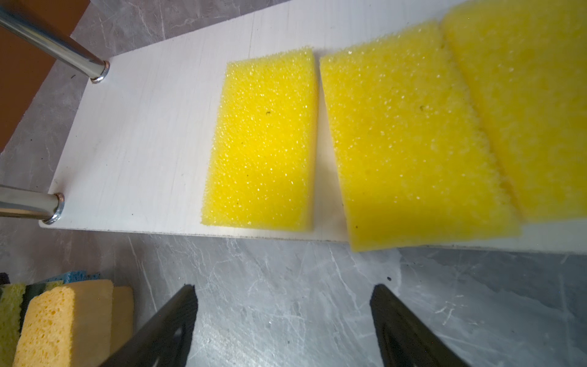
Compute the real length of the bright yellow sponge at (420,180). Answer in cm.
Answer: About 11.2 centimeters
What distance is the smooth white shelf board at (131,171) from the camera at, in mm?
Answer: About 193 millimeters
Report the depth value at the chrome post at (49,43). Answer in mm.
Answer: About 214 millimeters
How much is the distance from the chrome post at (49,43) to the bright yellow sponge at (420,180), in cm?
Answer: About 35.7 centimeters
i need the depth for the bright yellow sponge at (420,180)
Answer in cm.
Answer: About 10.0 centimeters
